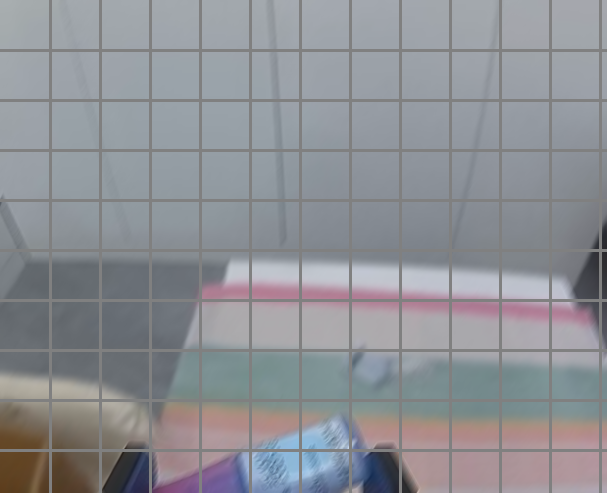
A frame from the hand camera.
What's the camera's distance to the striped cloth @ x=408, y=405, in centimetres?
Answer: 48.9 centimeters
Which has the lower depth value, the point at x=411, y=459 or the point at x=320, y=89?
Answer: The point at x=411, y=459
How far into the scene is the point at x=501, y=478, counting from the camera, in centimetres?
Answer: 41.7 centimeters
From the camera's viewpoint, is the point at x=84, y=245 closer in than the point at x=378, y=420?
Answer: No
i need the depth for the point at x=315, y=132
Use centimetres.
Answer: 103.9 centimeters
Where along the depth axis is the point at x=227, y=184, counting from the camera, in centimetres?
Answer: 115.0 centimeters
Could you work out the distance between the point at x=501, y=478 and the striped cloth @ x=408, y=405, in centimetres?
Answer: 13.7 centimeters
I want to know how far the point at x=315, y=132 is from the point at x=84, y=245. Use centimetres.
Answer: 79.3 centimeters
